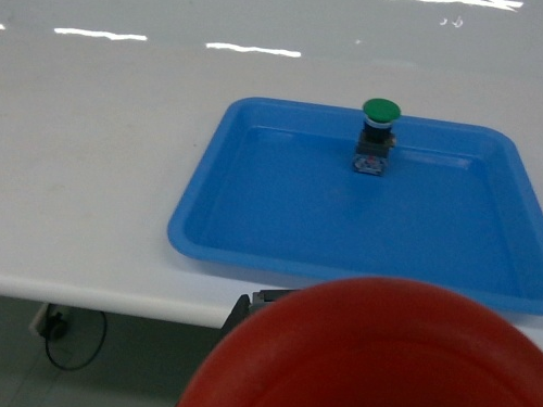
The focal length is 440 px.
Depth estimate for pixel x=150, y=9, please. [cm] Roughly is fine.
Approximately 69 centimeters.
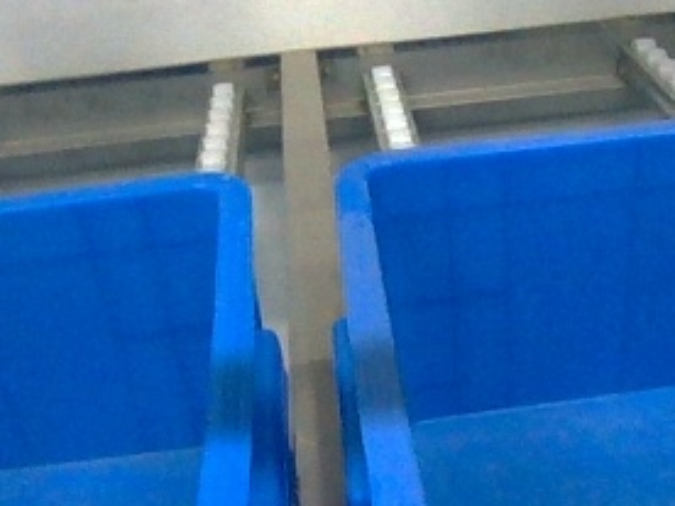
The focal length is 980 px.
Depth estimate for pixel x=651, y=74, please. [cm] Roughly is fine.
Approximately 101 centimeters.
